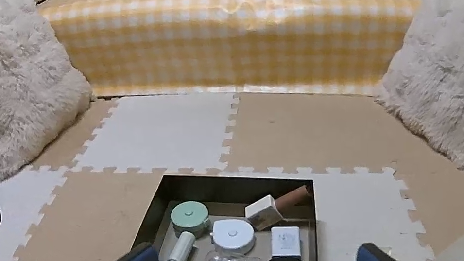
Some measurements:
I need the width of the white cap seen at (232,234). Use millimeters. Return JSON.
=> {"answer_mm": 57}
